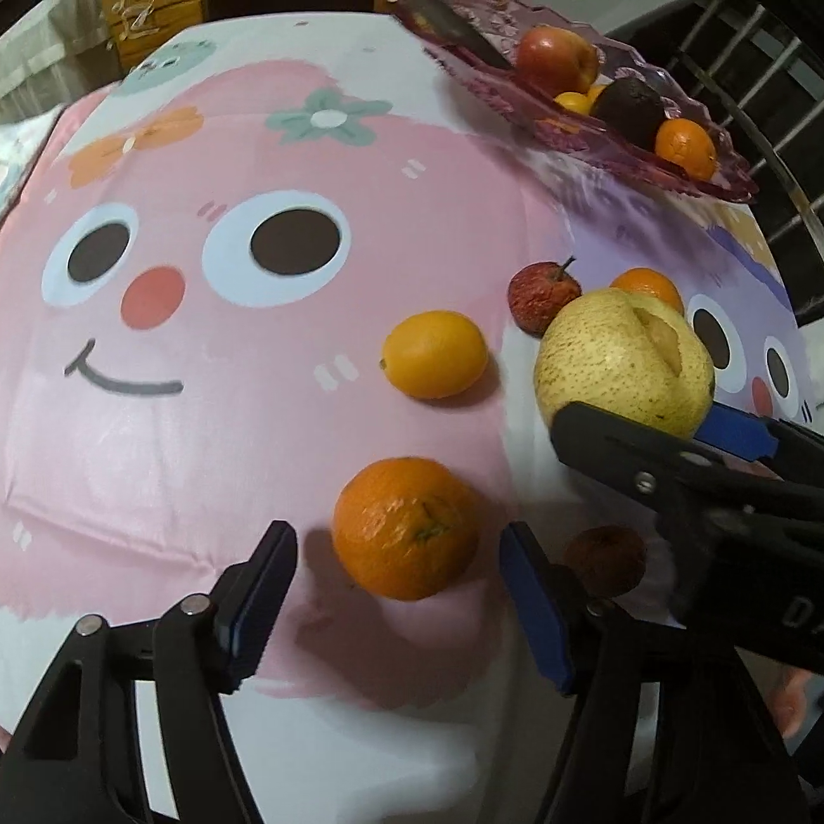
If the robot picked up the pear and carried it over to the orange at (404,519), would it move up or down in the image?
Answer: down
With the orange at (404,519) as the goal, is the required motion of the red apple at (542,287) to the left or to the right in the image?
Answer: left
To get the orange at (404,519) over to the pear, would it have to go right or left in the image?
Answer: right
Which is it in the photo: is the orange at (404,519) up or down from the red apple?
Answer: down
Does the orange at (404,519) span less than 3 inches in width?
Answer: yep
